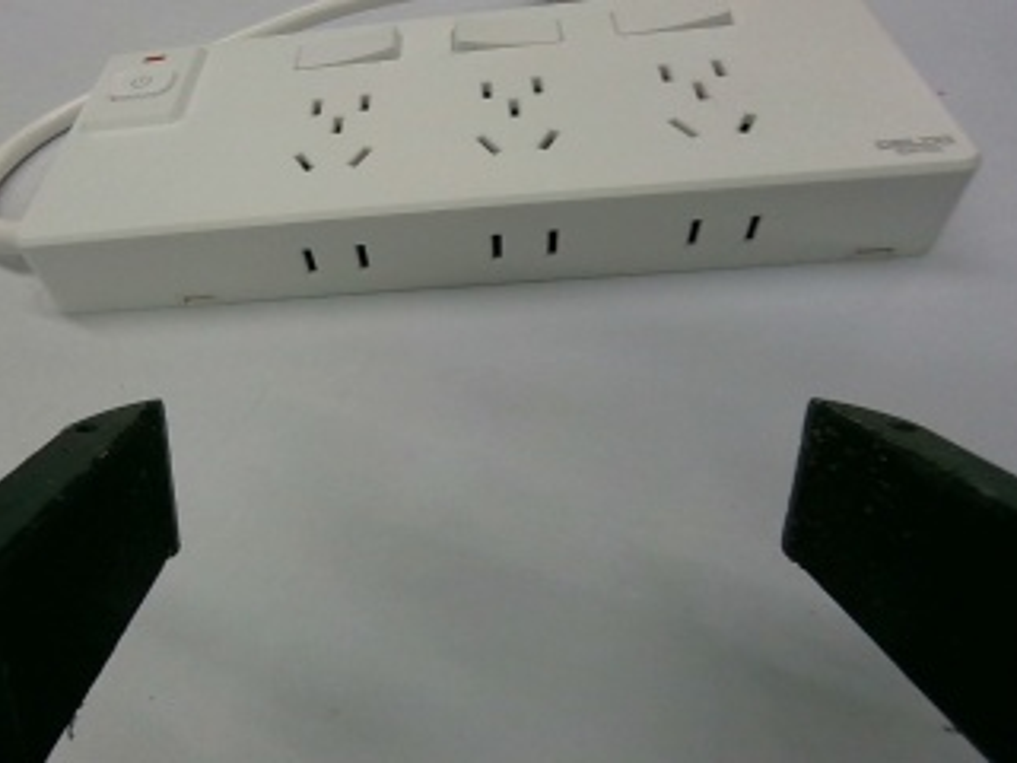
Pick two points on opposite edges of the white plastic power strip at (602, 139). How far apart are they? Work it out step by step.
True size: about 21.0 cm
Endpoints: (47, 178), (947, 115)
Size in the image = sqrt((947 - 47)^2 + (178 - 115)^2) = 902 px
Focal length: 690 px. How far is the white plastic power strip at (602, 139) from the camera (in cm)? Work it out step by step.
Distance from the camera = focal length * true size / size in the image = 690 * 21.0 / 902 = 16.1 cm
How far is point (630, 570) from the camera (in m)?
0.121
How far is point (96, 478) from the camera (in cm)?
7.4
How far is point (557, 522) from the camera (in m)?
0.128
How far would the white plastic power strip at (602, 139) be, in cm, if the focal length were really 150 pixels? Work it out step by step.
Distance from the camera = focal length * true size / size in the image = 150 * 21.0 / 902 = 3.5 cm
